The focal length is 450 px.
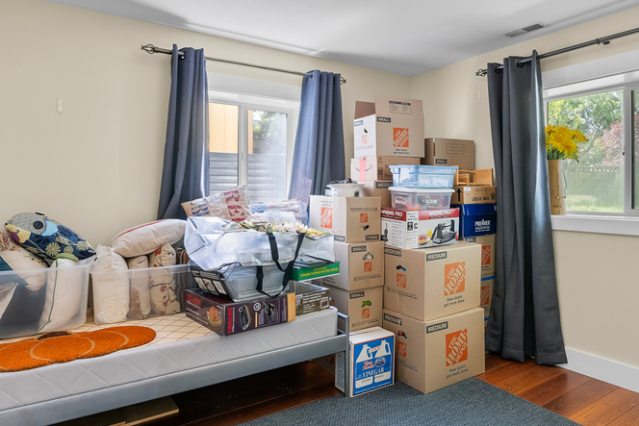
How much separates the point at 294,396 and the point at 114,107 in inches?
84.8

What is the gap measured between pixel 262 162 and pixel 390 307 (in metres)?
1.56

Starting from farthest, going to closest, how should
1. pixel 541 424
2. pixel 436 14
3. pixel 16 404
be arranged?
pixel 436 14 > pixel 541 424 > pixel 16 404

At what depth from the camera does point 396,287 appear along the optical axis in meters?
3.00

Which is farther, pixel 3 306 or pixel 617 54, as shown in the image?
pixel 617 54

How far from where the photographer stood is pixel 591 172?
3.09 meters

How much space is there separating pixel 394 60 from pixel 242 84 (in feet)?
4.31

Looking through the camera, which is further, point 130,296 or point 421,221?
point 421,221

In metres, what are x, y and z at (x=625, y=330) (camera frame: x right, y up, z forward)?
(1.95, -0.74, 2.78)

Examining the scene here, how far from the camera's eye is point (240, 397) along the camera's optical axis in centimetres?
278

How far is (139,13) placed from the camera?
9.66 ft

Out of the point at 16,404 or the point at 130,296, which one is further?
the point at 130,296

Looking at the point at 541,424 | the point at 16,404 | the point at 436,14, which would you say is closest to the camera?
the point at 16,404

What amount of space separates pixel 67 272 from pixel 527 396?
2.65m

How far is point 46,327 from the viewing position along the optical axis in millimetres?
2339

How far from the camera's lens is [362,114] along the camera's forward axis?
3670 mm

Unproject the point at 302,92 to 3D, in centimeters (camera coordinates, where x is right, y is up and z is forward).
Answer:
(-13, 99, 371)

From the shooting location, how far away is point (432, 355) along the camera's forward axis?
2785 millimetres

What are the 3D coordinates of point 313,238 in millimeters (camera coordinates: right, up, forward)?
(-28, -141, 2639)

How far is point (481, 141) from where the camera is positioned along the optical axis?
3.67m

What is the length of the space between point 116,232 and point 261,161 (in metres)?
1.22

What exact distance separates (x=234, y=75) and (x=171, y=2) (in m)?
0.75

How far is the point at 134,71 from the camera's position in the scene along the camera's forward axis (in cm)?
307
